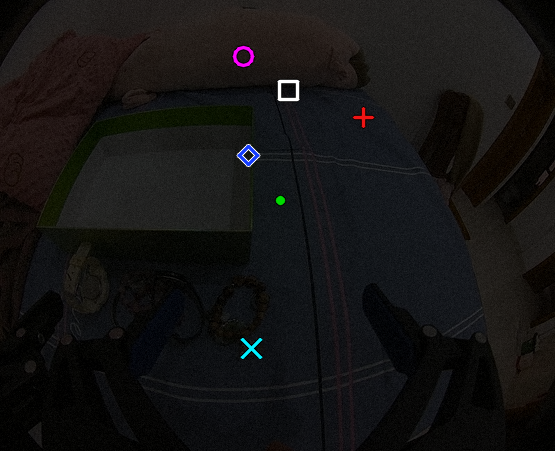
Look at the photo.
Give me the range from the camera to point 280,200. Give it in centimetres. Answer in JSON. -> {"estimate_cm": 30.6}
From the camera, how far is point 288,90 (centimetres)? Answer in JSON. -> {"estimate_cm": 46.6}
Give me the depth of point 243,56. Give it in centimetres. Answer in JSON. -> {"estimate_cm": 34.7}
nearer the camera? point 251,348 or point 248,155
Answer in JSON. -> {"estimate": "point 251,348"}
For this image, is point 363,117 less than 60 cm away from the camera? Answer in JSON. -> {"estimate": true}
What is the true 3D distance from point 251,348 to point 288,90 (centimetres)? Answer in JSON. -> {"estimate_cm": 55.3}
